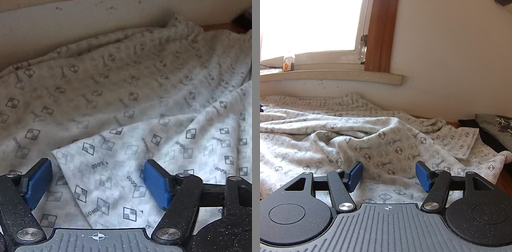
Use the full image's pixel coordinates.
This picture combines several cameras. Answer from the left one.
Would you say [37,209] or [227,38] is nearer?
[37,209]

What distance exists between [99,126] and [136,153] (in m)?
0.037

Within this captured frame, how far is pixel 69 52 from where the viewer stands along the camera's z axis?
0.816 feet

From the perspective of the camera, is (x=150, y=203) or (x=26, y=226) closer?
(x=26, y=226)

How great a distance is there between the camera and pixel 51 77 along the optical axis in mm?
213

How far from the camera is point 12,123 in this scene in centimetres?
16.7

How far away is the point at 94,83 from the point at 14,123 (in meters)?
0.091

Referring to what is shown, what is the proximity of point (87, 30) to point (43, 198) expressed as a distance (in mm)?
211

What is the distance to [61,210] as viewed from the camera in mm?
138

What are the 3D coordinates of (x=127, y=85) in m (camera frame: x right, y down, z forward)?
(0.002, -0.040, 0.238)

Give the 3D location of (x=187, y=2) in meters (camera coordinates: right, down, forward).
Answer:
(0.114, -0.215, 0.371)

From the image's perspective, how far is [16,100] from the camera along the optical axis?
18.0 centimetres

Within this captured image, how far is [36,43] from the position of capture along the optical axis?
0.770 feet

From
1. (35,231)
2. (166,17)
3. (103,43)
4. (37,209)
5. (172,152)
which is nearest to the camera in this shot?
(35,231)

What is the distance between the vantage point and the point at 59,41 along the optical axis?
0.254 m

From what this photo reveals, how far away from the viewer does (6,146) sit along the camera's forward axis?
150 mm

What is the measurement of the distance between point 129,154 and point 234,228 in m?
0.119
